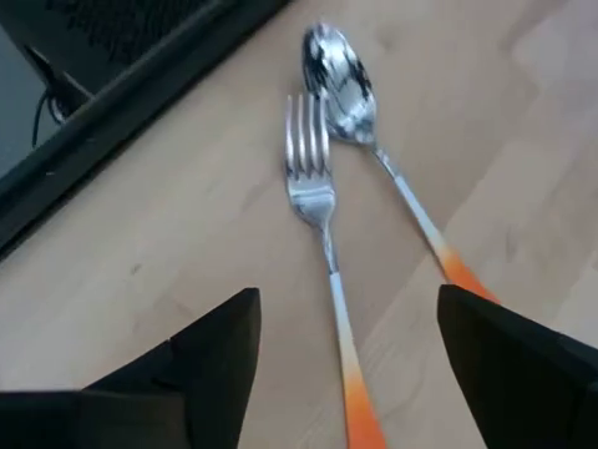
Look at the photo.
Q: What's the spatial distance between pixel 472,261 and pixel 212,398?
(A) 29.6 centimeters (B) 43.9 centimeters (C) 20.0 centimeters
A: (C)
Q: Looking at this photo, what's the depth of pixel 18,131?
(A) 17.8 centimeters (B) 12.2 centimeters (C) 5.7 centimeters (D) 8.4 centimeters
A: (A)
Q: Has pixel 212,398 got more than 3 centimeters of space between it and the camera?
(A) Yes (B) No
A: (A)
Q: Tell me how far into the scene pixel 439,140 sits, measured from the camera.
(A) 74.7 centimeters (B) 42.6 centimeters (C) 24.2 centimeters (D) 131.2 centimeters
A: (C)
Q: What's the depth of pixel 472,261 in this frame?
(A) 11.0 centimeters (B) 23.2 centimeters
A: (B)
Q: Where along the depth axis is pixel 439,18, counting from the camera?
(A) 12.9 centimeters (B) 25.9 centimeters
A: (B)
